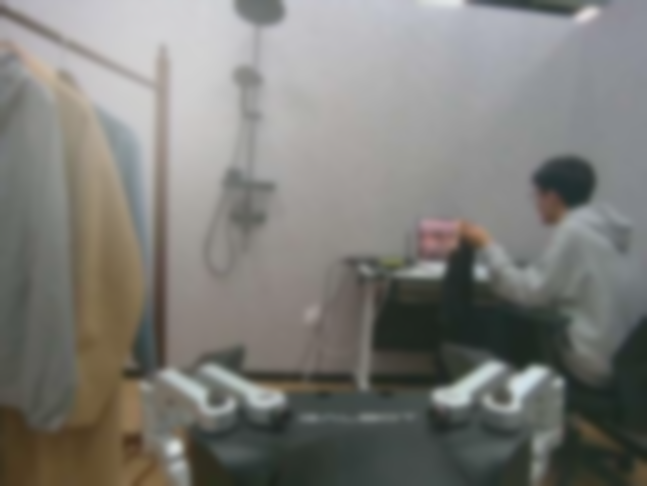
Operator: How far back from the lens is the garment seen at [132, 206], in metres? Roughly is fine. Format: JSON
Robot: {"estimate_m": 1.0}
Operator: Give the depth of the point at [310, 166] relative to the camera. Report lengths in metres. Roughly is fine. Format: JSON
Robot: {"estimate_m": 2.3}
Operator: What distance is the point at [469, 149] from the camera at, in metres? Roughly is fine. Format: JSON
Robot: {"estimate_m": 2.4}
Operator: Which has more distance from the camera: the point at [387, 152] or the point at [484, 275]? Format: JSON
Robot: {"estimate": "point at [387, 152]"}
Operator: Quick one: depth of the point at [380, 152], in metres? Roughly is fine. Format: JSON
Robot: {"estimate_m": 2.4}
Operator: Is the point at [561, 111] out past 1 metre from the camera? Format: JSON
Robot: {"estimate": true}
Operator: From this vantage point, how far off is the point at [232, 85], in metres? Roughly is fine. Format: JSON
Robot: {"estimate_m": 2.2}
